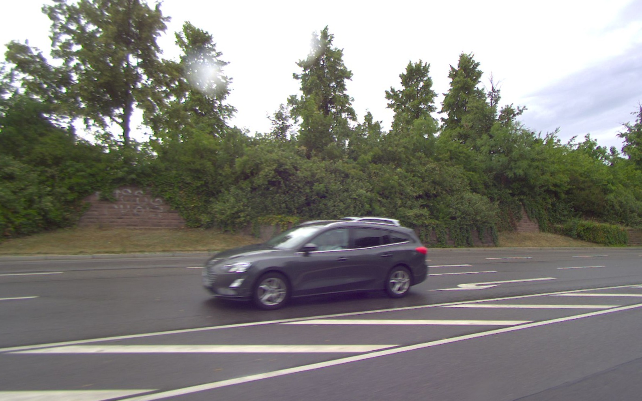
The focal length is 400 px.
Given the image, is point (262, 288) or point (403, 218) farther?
point (403, 218)

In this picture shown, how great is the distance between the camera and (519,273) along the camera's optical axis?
37.3 ft

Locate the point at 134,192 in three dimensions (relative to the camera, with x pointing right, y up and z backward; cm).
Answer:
(-838, 33, -1819)

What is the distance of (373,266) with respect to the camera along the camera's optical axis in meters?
7.68

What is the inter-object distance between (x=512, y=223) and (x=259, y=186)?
17.6 metres

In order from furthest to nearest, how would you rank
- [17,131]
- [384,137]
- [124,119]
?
1. [384,137]
2. [124,119]
3. [17,131]

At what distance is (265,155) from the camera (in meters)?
18.6

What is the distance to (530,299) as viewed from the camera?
7679 millimetres

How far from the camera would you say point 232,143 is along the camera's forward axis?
799 inches

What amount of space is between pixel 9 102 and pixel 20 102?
0.40 meters

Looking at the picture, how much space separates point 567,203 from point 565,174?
6.79 ft

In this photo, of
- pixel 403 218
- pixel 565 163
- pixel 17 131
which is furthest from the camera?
pixel 565 163

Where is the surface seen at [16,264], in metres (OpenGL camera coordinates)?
(-8.32, -1.69, -11.08)

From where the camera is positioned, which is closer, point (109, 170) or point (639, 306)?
point (639, 306)

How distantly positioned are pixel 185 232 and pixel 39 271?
7.64m

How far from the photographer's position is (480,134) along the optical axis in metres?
25.7

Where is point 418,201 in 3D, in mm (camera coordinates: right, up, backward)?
(5226, -68, -21229)

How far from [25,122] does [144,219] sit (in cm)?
621

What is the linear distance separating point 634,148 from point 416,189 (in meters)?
29.4

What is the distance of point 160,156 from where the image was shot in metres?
20.4

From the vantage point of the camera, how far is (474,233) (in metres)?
22.1

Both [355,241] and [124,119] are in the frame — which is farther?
[124,119]

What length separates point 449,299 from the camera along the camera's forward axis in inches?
301
